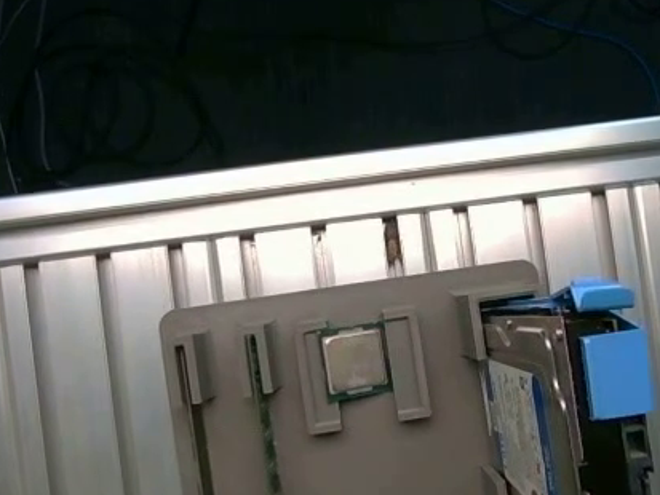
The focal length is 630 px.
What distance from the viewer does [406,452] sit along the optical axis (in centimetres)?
33.3

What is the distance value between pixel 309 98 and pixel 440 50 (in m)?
0.26

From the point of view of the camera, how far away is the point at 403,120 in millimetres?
1195

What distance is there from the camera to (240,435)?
0.34 meters

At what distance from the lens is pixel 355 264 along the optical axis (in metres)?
0.35

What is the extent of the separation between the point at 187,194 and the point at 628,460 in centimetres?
26.4

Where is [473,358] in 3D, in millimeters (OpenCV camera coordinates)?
(73, 56, 312)

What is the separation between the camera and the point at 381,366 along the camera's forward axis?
0.33m

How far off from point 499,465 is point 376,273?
12.1 centimetres

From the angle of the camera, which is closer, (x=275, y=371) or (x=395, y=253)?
(x=275, y=371)

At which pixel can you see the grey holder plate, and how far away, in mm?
(392,465), 333 mm

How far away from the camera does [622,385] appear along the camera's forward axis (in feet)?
0.60

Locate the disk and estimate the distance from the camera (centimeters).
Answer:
[534,435], 23.6 centimeters

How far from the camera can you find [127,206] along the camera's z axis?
364mm

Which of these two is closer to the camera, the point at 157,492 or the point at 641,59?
the point at 157,492

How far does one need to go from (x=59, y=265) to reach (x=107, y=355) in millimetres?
56

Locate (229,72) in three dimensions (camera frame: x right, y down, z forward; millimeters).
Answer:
(-184, -325, 1224)

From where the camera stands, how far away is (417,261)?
1.150ft

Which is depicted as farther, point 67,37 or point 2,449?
point 67,37
